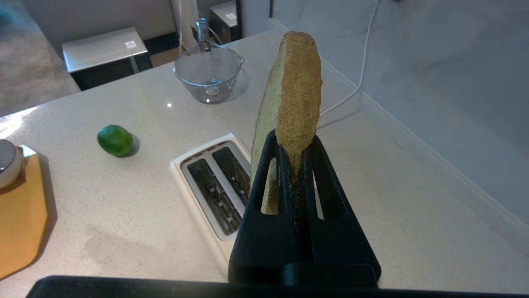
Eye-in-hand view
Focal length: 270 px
Operator: Ignore everything else; how wide is the lime?
A. 4.7 cm
B. 7.6 cm
C. 2.9 cm
D. 12.4 cm
Robot: B
Operator: From this vantage point, how far off is the bread?
A. 11.4 cm
B. 5.6 cm
Robot: A
Operator: How far into the scene is the lime, counting from the camera?
A. 22.1 cm
B. 56.5 cm
C. 35.4 cm
D. 13.8 cm
Robot: B
